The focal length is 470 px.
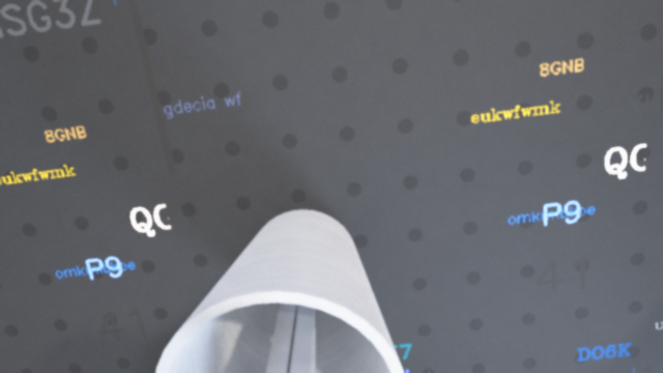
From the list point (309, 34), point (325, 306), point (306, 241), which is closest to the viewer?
point (325, 306)

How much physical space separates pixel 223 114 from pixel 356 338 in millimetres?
107

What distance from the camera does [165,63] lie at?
0.194 metres

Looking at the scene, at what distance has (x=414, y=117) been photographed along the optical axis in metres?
0.199

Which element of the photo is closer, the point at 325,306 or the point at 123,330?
the point at 325,306

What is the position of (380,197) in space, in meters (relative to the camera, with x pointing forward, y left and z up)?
(0.209, -0.022, -0.005)

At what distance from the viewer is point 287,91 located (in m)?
0.197

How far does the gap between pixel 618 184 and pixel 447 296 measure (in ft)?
0.298

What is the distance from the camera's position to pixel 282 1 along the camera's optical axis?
18.7 centimetres

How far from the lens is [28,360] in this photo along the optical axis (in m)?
0.235

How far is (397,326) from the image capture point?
227 millimetres

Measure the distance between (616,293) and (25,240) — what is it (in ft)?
0.911

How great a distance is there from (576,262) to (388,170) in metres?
0.098

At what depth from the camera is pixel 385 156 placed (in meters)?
0.204

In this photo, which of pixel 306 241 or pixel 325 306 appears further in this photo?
pixel 306 241

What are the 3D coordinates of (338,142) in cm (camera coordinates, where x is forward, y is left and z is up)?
(20.3, -0.3, 1.9)

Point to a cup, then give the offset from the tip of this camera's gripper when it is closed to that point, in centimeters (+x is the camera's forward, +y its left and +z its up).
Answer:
(289,274), offset (-1.2, 0.2, 2.0)

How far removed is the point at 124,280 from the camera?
222 millimetres
